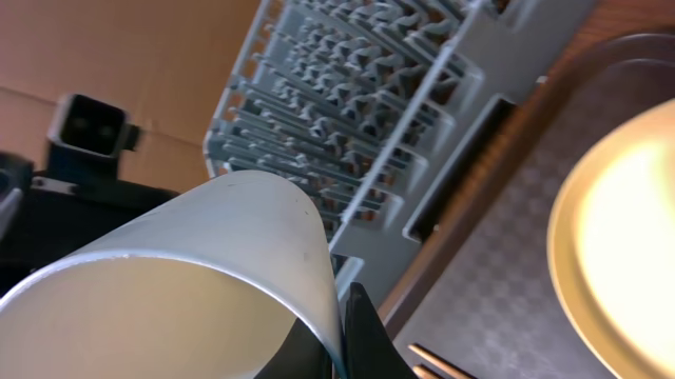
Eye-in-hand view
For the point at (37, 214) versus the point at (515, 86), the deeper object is the point at (515, 86).
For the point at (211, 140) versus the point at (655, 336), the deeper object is the point at (211, 140).
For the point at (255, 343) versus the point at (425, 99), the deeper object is the point at (425, 99).
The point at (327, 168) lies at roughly 46.4 cm from the camera.
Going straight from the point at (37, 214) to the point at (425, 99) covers 28.6 cm.
